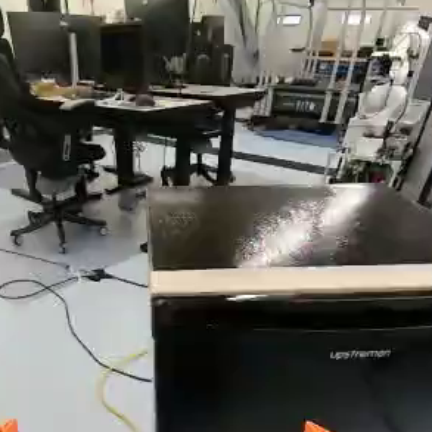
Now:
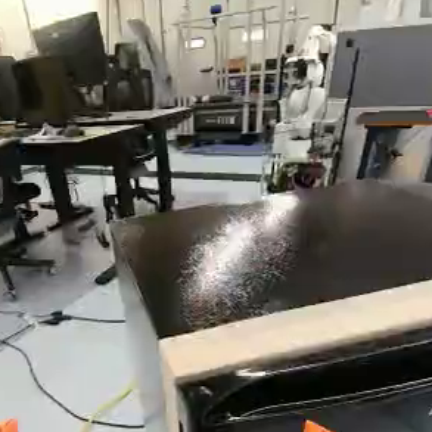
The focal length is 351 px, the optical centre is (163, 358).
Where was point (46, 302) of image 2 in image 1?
[92, 260]
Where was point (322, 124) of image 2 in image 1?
[398, 124]
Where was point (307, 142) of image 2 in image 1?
[379, 140]
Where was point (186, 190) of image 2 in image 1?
[247, 173]
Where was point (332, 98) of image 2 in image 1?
[414, 99]
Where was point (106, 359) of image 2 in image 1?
[136, 318]
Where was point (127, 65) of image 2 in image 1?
[211, 38]
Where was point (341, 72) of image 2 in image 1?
[429, 74]
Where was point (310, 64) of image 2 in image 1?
[395, 61]
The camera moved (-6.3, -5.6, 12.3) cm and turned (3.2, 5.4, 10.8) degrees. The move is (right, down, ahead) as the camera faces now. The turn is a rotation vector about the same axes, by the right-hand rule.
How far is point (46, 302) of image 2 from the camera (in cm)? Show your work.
Match in image 1: (92, 260)
Lens distortion: small
Without the rotation = (92, 260) rotated by (-3.2, -5.4, -10.8) degrees = (42, 297)
Shift in y = 297 − 302 = -5 px, too small to triangulate
Depth by eye ≈ 199.1 cm
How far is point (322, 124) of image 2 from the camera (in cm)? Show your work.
Match in image 1: (398, 124)
Lens distortion: too large to triangulate
Depth by eye ≈ 268.0 cm
